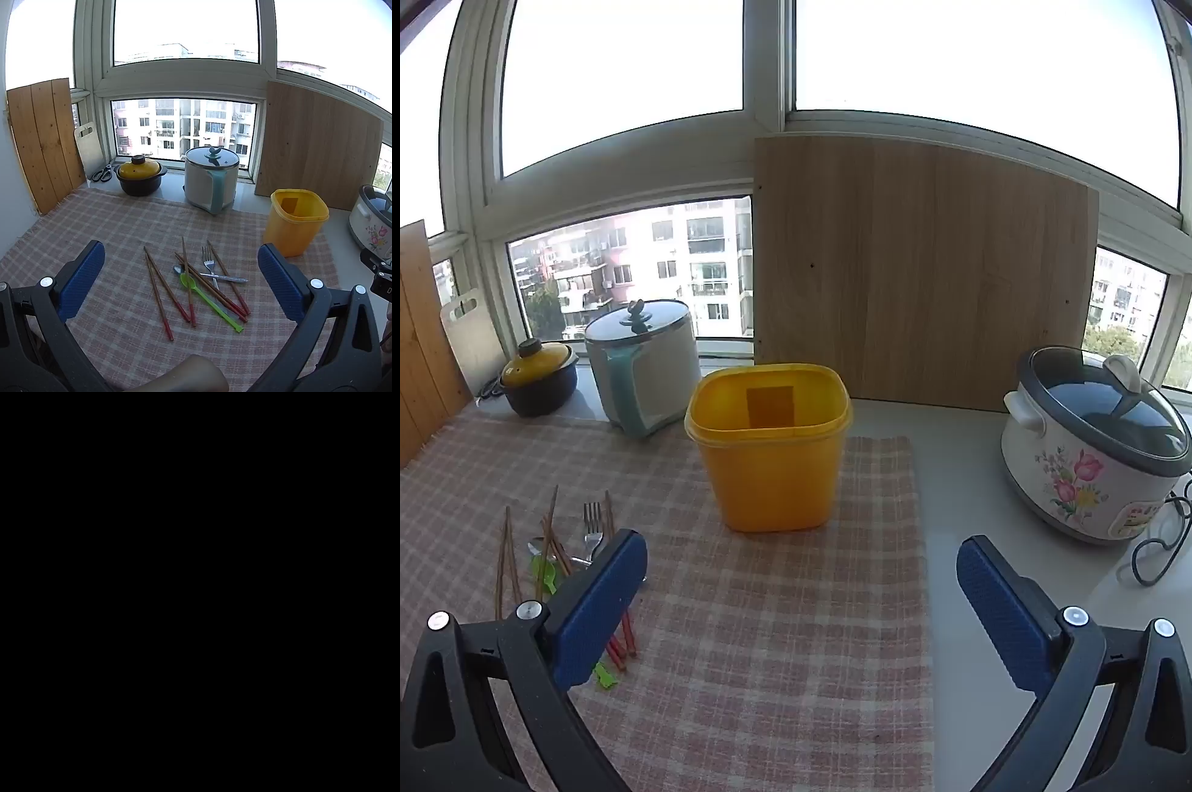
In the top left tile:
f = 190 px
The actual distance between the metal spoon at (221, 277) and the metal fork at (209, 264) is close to 4.7 centimeters.
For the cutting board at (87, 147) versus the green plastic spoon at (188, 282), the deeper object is the cutting board.
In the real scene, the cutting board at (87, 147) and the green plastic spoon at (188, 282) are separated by 66.0 centimeters, point to point.
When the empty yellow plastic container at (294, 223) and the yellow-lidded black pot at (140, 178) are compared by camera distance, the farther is the yellow-lidded black pot.
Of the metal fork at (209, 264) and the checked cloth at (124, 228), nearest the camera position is the metal fork.
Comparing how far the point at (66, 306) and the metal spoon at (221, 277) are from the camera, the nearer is the point at (66, 306).
